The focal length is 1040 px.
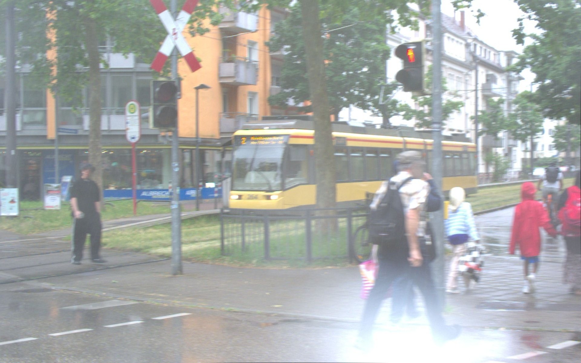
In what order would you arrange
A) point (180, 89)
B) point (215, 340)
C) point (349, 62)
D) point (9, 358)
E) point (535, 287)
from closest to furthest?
point (9, 358), point (215, 340), point (535, 287), point (180, 89), point (349, 62)

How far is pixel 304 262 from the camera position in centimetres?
1749

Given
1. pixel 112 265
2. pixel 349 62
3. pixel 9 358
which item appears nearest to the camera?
pixel 9 358

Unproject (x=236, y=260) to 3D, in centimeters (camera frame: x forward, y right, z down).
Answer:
(1844, -93, 146)

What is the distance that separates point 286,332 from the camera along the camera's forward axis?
33.7 ft

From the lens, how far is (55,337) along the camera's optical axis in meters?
10.3

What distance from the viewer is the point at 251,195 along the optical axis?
32327 millimetres

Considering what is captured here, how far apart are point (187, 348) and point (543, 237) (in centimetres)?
539

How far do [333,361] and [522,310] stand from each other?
4.14 m

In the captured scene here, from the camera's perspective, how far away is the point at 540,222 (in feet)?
42.4

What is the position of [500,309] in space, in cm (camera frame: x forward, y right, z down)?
(1213, 248, 153)

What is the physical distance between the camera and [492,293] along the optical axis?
13.3 metres

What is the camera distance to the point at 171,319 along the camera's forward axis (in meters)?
11.5

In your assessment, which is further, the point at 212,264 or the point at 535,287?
the point at 212,264

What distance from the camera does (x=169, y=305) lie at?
12.9m

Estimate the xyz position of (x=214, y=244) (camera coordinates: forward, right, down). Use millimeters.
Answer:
(23121, -1657, 1482)

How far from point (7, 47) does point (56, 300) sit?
84.1ft

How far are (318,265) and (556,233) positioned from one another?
531 cm

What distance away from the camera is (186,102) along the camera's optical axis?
48.1 meters

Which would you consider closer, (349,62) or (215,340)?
(215,340)

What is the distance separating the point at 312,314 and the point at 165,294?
3179 millimetres

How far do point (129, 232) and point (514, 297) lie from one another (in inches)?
639

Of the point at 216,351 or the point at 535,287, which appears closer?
the point at 216,351
